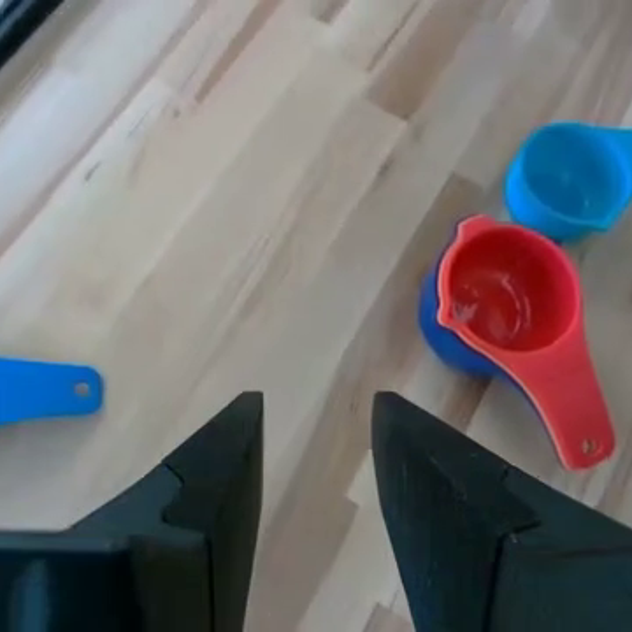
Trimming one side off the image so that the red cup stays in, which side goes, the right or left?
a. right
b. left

b

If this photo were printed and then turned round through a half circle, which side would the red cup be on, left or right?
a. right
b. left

b

